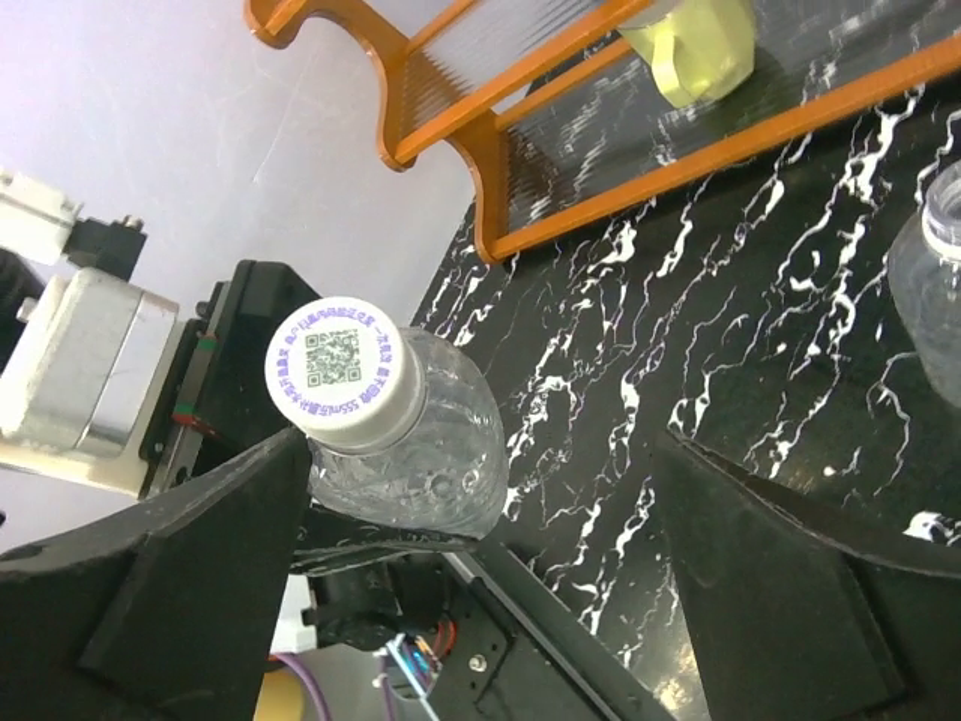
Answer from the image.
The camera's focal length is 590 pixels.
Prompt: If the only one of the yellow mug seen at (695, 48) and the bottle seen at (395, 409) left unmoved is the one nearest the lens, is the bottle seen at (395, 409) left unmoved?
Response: Yes

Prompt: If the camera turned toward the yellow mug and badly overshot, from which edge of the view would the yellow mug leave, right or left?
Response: Left

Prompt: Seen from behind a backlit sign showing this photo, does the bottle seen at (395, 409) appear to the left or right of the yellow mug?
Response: Right

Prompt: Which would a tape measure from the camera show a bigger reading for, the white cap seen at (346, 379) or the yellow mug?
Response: The yellow mug

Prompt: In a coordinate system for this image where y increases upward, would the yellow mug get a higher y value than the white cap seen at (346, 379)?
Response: Yes

